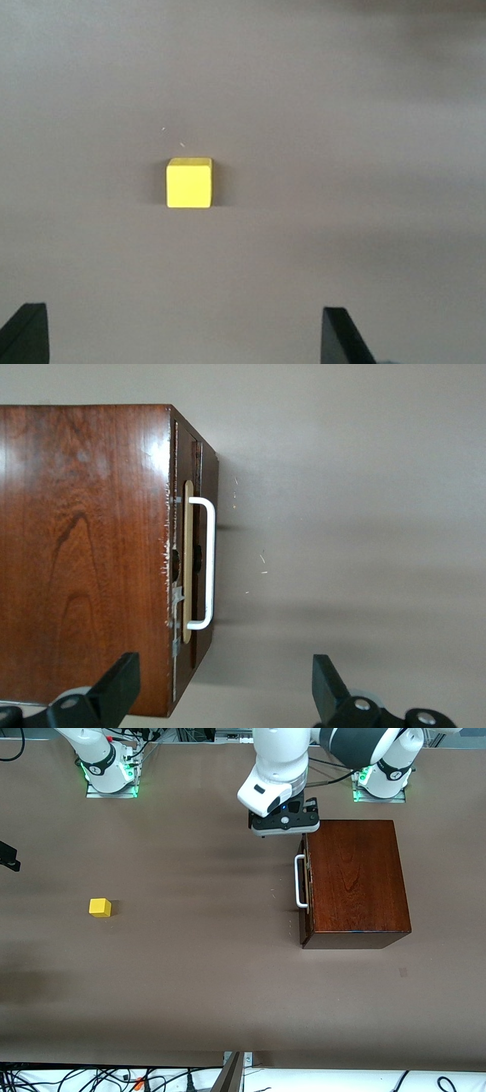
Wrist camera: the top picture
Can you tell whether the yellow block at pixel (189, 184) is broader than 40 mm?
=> yes
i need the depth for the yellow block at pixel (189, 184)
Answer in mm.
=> It's 530 mm away.
